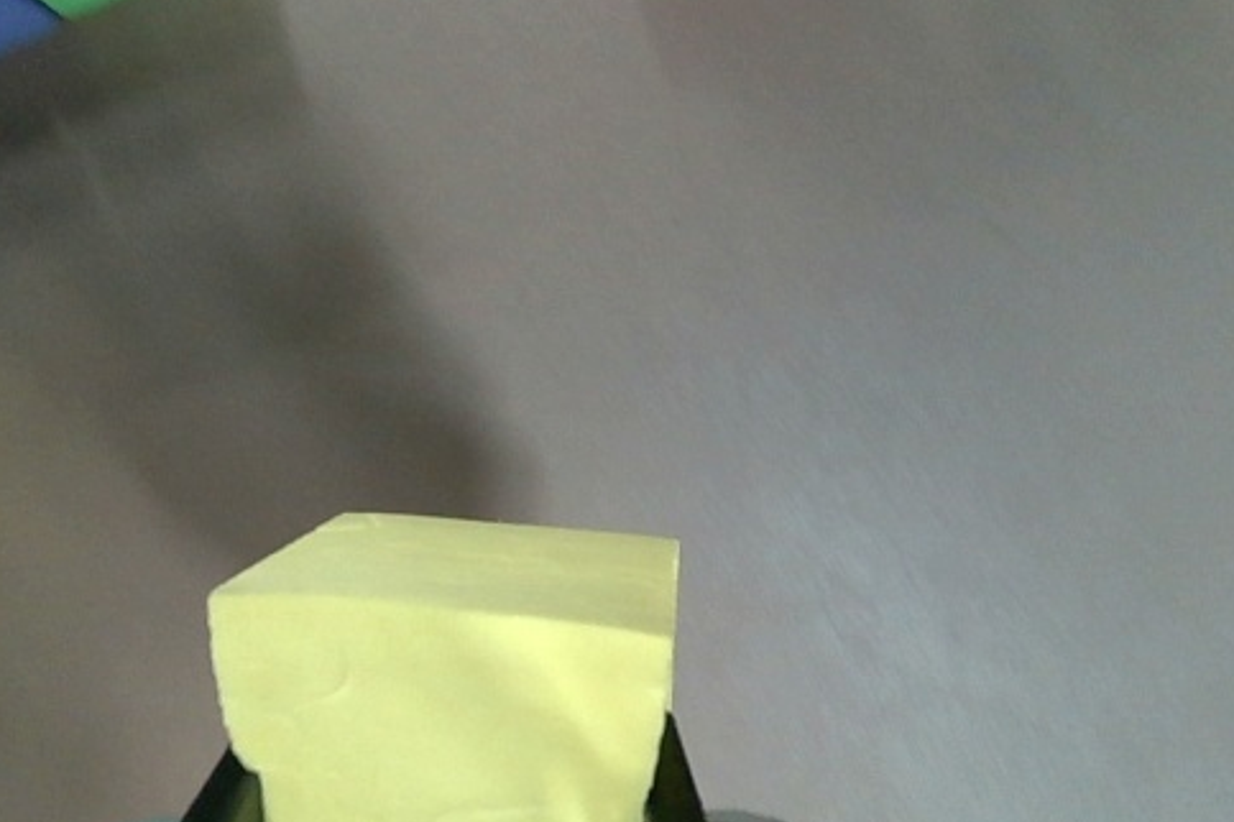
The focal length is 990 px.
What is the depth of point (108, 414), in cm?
26.7
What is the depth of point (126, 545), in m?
0.268
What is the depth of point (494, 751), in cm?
13.2
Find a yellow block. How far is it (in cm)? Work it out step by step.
Location: (448, 690)
Opposite edges: (243, 759), (655, 759)
Apparent size = 655 − 243 = 412 px
Physical size ≈ 5.7 cm
Distance = focal length × physical size ÷ apparent size = 990 × 5.7 ÷ 412 = 13.7 cm
